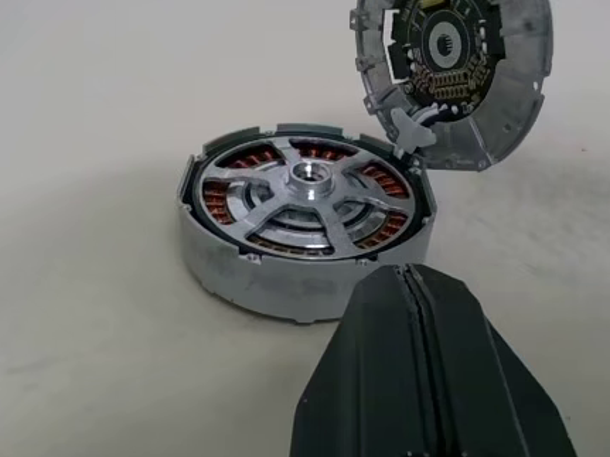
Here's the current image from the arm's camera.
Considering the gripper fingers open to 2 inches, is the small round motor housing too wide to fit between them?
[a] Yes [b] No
a

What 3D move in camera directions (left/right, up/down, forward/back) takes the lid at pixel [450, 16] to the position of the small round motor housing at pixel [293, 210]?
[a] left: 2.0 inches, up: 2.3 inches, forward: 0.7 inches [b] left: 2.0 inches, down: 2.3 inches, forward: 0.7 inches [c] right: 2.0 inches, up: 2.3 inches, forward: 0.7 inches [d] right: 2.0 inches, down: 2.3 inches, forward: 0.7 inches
b

